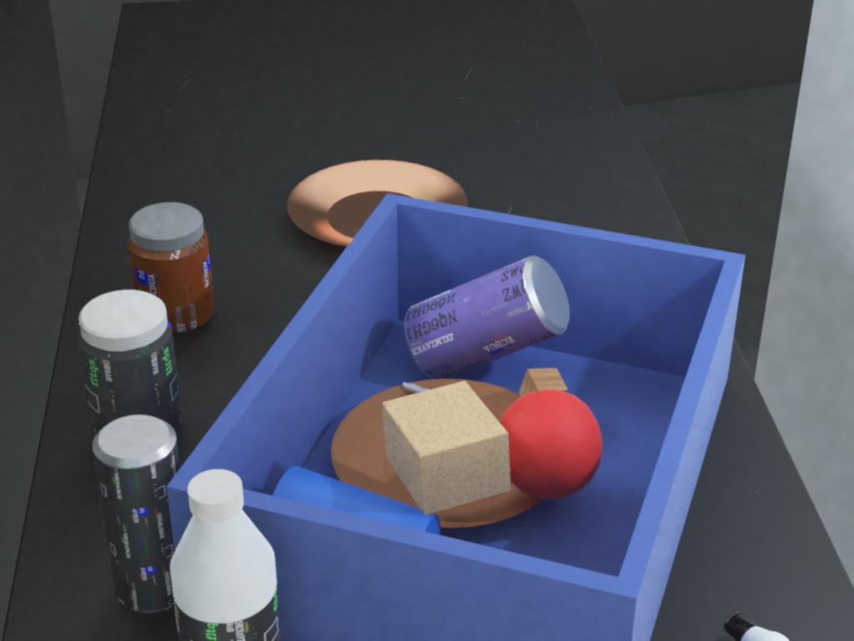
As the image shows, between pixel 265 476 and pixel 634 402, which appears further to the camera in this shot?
pixel 634 402

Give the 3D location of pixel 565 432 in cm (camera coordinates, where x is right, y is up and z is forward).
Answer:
(9.5, -7.7, 101.7)

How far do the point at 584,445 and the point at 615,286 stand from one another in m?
0.21

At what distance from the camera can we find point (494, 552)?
2.876ft

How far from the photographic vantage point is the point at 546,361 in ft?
4.07

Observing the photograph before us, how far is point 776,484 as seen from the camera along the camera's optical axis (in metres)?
1.11

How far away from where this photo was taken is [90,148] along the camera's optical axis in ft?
11.18

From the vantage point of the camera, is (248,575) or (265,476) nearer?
(248,575)

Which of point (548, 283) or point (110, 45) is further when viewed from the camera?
point (110, 45)

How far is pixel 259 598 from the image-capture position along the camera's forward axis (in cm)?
84.2

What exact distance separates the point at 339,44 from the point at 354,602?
3.313 feet

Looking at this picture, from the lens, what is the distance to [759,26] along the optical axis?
12.349 ft

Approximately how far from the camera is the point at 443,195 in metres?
1.46

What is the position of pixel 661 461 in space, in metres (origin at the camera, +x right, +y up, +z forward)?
(0.151, -0.090, 0.948)

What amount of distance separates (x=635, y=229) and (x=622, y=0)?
2303 mm

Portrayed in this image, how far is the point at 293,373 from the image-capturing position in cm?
106.5

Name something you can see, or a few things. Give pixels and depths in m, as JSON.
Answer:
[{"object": "box", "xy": [446, 447], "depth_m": 0.972}]

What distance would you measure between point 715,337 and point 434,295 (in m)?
0.28
